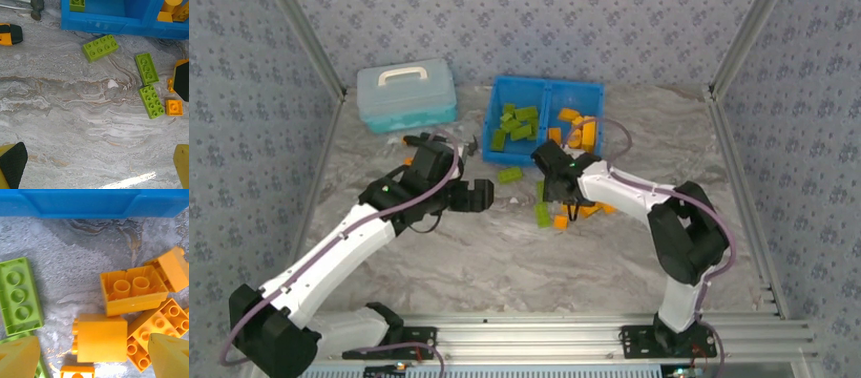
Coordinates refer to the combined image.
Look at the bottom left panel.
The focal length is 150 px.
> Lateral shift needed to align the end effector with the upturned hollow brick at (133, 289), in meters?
Right: 0.032 meters.
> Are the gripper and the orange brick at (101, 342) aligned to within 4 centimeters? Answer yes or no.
Yes.
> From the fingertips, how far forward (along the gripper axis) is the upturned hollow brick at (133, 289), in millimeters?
Approx. 42 millimeters.
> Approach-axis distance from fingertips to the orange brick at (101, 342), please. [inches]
Approx. 0.7 inches.
